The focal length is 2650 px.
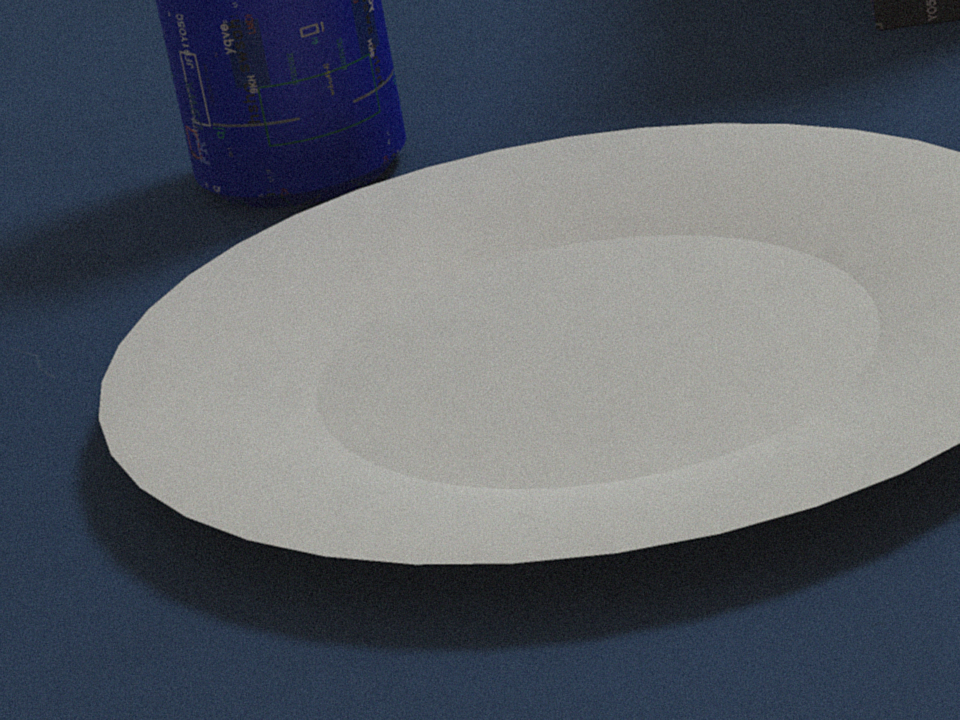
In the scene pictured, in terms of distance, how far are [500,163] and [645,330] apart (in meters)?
0.10

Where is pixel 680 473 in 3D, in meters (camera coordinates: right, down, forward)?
(0.041, 0.023, 0.544)

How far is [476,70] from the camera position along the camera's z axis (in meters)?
0.81

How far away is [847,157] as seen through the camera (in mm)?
667

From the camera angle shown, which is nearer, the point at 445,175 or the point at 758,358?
the point at 758,358

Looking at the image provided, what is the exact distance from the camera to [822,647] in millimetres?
488

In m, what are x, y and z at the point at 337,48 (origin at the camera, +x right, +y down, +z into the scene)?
(-0.038, -0.084, 0.715)

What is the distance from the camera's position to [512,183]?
0.69m

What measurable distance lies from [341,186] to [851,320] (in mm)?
182

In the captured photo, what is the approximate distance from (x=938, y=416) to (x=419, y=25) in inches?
14.52

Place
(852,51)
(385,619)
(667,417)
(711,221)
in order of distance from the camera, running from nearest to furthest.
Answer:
(385,619) < (667,417) < (711,221) < (852,51)

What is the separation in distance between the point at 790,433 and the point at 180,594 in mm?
131

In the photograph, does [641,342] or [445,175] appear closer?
[641,342]

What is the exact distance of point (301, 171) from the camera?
72.3cm

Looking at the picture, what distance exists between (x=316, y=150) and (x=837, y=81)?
0.498 ft

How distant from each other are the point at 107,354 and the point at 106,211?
10.2 cm

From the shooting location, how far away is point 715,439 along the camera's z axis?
1.837 feet

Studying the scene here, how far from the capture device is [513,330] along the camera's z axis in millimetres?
626

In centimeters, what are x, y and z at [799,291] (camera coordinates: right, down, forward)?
(7.5, -1.6, 62.0)

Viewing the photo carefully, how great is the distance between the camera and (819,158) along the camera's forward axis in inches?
26.39

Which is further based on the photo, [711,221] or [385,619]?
[711,221]

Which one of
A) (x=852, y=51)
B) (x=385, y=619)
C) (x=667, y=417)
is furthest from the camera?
(x=852, y=51)

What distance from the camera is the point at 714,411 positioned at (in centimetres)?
57.2
